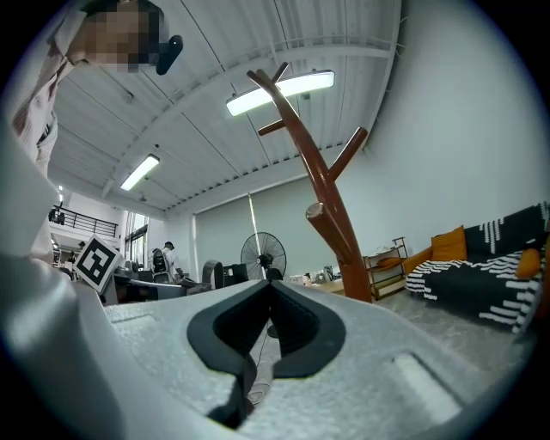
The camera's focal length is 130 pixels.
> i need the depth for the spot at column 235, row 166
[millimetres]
2454 mm.
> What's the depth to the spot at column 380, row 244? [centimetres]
184.2 cm.
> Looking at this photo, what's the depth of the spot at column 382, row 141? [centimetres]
168.1 cm.
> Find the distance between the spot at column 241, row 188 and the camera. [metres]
2.801 m.
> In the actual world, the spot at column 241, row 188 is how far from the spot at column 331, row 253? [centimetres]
228.8 cm.
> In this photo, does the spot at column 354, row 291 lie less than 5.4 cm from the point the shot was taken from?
No.
